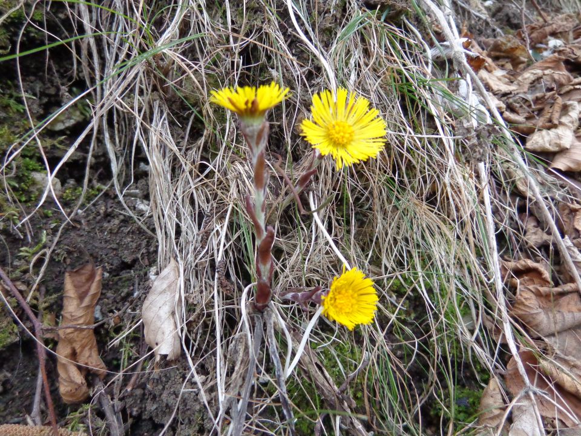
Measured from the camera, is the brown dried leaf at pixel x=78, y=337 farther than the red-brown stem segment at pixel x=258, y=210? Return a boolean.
True
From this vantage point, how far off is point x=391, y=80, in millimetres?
191
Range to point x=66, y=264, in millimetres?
165
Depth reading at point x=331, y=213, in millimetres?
180
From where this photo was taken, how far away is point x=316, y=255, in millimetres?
174
